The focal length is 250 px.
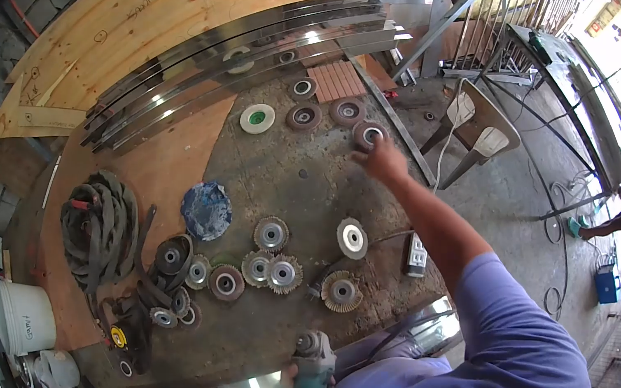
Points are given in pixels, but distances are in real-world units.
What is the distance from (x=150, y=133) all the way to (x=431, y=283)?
92.4 cm

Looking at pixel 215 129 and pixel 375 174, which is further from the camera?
pixel 215 129

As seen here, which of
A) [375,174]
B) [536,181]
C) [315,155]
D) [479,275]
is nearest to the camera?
[479,275]

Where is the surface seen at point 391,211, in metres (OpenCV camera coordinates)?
(0.195, 0.040, 0.591)

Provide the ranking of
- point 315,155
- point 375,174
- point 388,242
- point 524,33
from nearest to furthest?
point 375,174 → point 388,242 → point 315,155 → point 524,33

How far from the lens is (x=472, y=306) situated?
0.23 m

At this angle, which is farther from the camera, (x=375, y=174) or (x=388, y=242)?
(x=388, y=242)

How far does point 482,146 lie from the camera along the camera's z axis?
1.06m

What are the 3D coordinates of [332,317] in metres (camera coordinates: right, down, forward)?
(0.047, 0.275, 0.520)

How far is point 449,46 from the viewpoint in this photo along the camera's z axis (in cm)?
149.8

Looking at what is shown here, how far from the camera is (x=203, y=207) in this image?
0.60 m

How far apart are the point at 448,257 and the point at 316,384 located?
0.31 metres

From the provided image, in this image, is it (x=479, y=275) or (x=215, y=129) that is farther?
(x=215, y=129)

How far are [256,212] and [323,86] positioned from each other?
402 mm

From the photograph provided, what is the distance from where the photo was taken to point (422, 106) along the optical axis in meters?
1.59

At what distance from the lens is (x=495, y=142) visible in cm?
108.7

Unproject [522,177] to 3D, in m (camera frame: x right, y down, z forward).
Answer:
(1.579, -0.166, 1.420)

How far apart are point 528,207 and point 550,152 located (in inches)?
28.38

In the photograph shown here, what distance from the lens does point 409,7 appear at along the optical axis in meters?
1.28

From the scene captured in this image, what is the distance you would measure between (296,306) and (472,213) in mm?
1318

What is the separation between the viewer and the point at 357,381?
0.35 metres

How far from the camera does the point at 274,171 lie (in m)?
0.63

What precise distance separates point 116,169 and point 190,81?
381 millimetres
